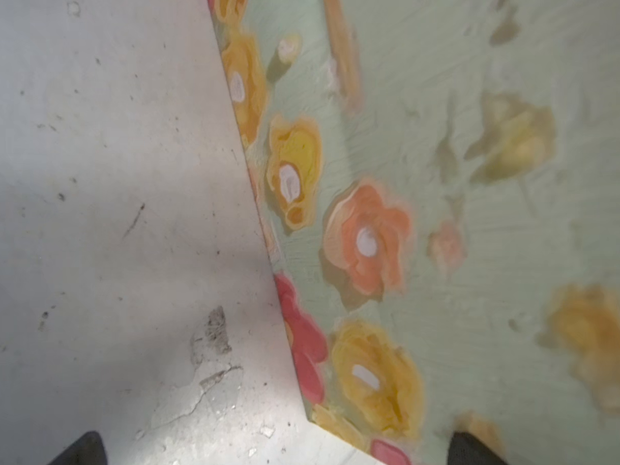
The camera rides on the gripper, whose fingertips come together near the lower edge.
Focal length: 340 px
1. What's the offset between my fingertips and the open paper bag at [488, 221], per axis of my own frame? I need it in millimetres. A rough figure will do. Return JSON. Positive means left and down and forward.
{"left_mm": -45, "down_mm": -62, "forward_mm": 6}
